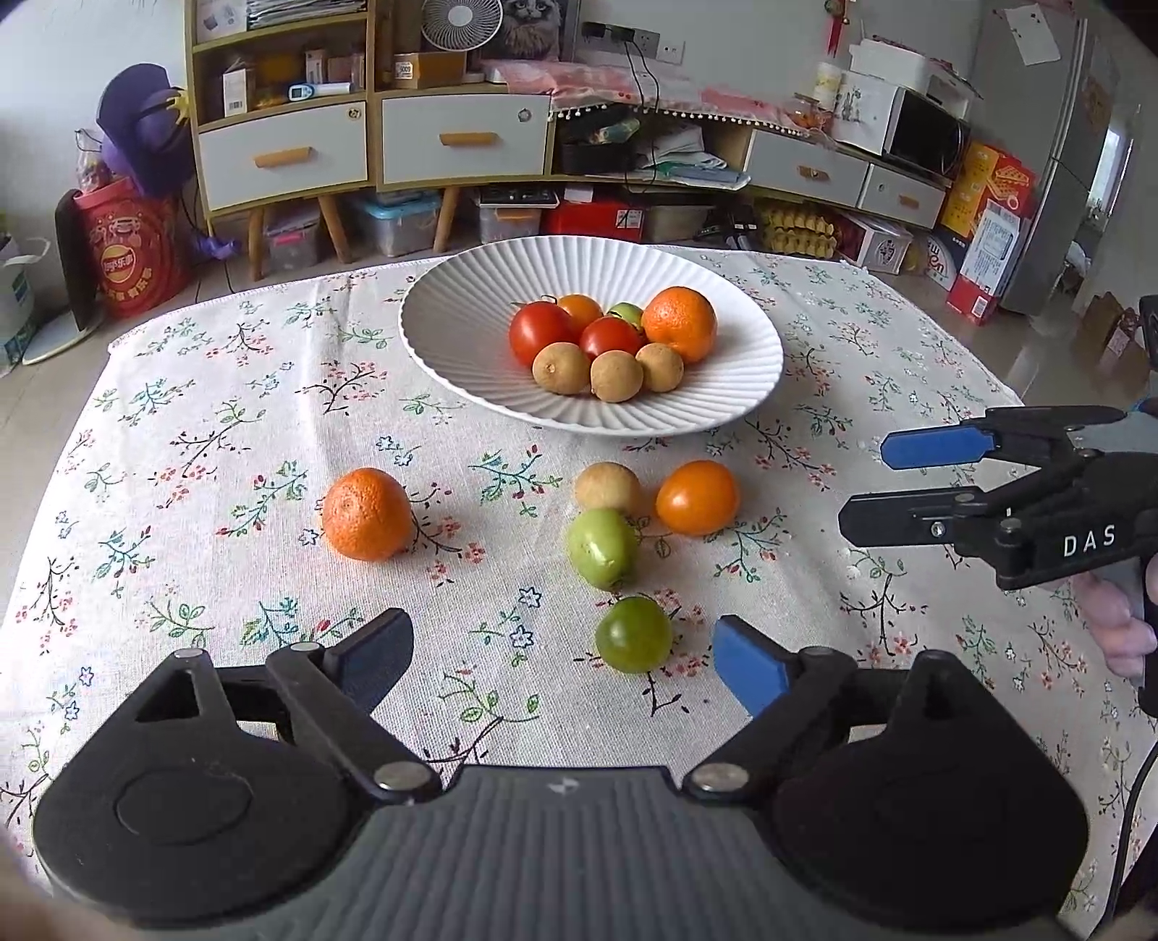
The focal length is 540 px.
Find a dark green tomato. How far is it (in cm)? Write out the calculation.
Location: (633, 636)
Edges: (611, 666), (660, 607)
Apparent size = √((660 - 611)² + (666 - 607)²) = 77 px
Real size ≈ 2.7 cm
Distance from the camera = focal length × real size / apparent size = 540 × 2.7 / 77 = 18.9 cm
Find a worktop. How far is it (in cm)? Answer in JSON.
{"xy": [179, 449], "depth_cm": 23.9}
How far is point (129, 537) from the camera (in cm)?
19.8
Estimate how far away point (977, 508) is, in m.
0.124
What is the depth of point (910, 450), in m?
0.216
